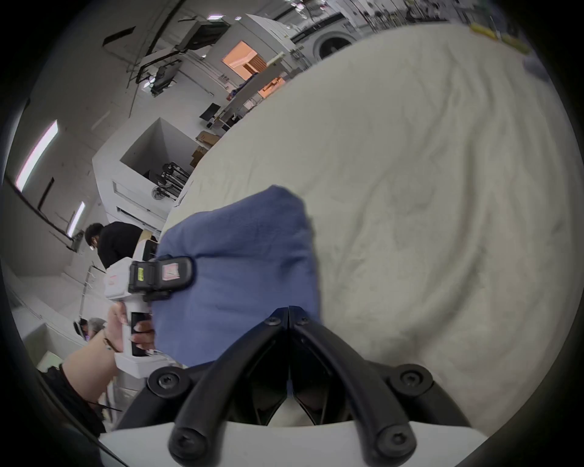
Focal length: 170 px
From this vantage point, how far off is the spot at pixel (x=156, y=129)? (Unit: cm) 370.9 cm.
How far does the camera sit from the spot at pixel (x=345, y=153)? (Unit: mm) 158 mm.
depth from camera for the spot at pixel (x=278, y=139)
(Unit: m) 0.280 m.
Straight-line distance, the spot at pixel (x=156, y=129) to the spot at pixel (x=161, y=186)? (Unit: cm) 256.0 cm.
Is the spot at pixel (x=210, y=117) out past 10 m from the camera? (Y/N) N.
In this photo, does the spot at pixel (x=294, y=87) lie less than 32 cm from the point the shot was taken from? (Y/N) N.
